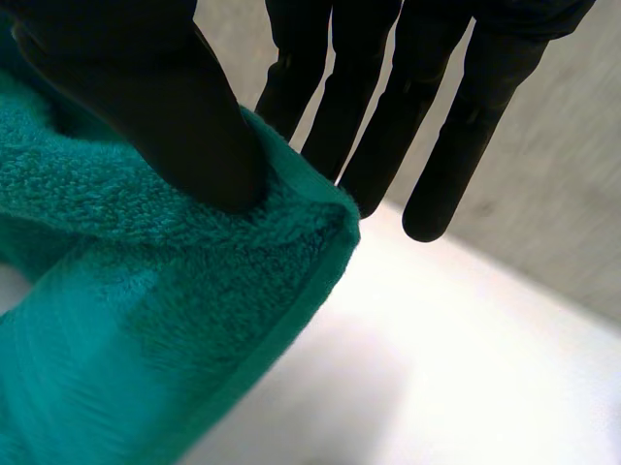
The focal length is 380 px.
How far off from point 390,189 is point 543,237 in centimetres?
25.6

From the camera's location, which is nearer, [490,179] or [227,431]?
[227,431]

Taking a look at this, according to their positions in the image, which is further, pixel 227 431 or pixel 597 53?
pixel 597 53

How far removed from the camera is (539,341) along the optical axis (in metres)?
0.395

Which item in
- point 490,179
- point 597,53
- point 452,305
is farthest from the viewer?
point 490,179

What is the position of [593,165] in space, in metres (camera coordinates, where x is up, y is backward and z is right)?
(0.090, -0.531, 0.402)

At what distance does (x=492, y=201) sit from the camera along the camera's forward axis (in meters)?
0.612

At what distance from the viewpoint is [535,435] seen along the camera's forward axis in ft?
0.899

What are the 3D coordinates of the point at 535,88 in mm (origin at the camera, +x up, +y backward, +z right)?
(204, -547, 329)

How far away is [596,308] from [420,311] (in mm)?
351

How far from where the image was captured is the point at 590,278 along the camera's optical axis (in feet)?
1.849

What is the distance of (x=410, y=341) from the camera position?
32.3 cm

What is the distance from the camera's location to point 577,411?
315 mm

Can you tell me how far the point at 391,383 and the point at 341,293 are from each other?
0.098 m

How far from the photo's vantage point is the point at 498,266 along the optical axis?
1.801 ft

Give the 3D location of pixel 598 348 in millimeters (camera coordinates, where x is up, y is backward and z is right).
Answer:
(-135, -428, 329)

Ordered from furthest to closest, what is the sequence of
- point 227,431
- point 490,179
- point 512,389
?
point 490,179, point 512,389, point 227,431

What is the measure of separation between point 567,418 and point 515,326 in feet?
0.374

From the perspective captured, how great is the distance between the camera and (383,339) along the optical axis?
314 mm

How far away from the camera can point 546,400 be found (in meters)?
0.313

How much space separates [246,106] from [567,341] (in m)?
0.706

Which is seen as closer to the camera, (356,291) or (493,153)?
(356,291)

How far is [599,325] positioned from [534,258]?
135 mm
